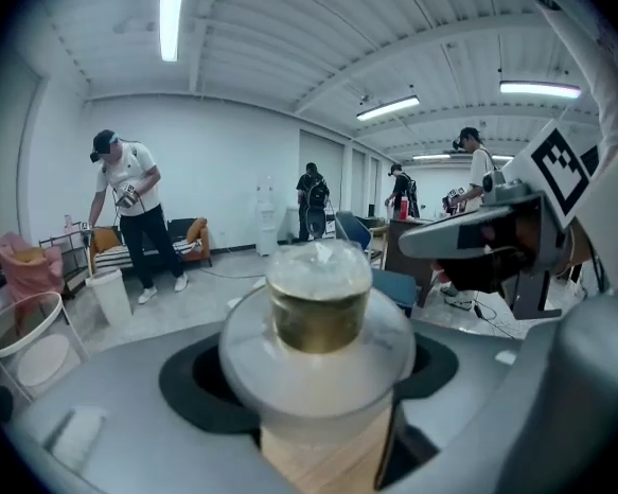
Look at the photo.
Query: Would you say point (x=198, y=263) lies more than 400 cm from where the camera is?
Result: no
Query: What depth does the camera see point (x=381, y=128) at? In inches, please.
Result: 125.2 in
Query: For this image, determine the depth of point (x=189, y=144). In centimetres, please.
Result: 196.8 cm
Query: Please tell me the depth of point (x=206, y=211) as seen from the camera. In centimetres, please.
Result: 242.0 cm
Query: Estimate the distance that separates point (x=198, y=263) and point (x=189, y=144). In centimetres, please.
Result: 192.4 cm
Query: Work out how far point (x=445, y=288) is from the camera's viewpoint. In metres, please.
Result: 1.454 m
